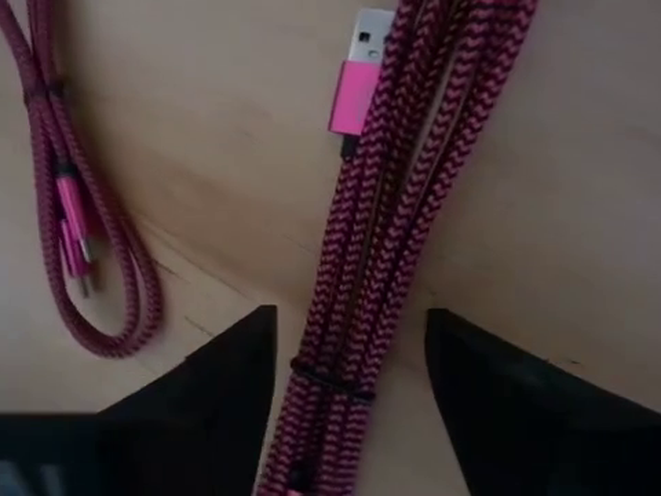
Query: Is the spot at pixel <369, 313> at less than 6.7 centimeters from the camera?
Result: No
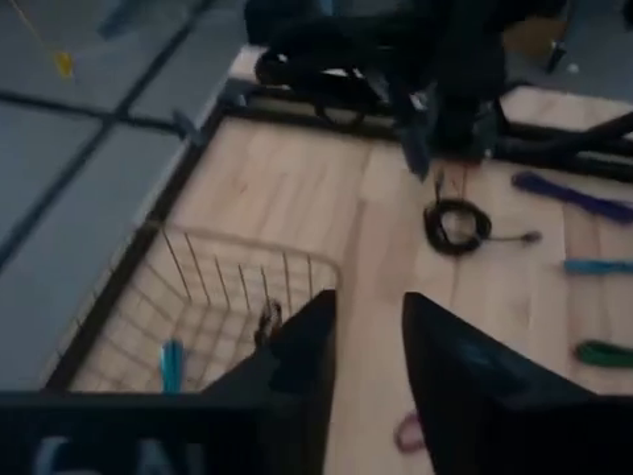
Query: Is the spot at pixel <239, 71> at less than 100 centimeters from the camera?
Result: Yes
